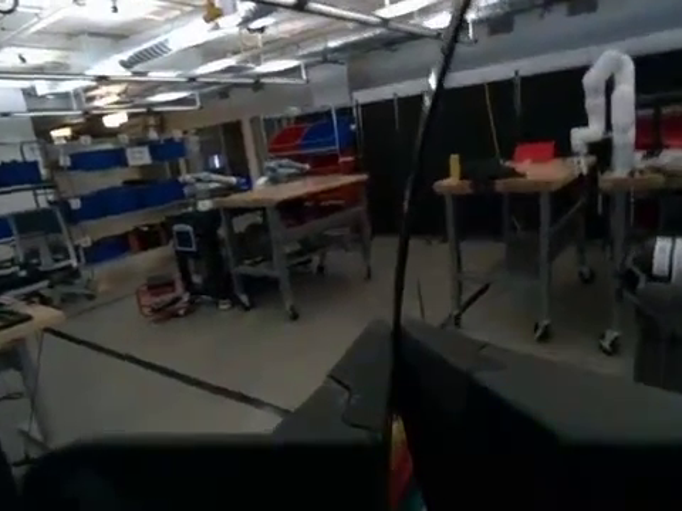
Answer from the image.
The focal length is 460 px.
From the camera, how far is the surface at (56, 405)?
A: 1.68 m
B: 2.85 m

B: 2.85 m

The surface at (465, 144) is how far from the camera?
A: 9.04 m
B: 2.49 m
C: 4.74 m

C: 4.74 m

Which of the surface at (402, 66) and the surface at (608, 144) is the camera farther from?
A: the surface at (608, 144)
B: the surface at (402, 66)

B: the surface at (402, 66)

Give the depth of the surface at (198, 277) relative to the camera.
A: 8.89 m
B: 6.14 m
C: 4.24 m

C: 4.24 m

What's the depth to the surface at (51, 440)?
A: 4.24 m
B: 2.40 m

B: 2.40 m

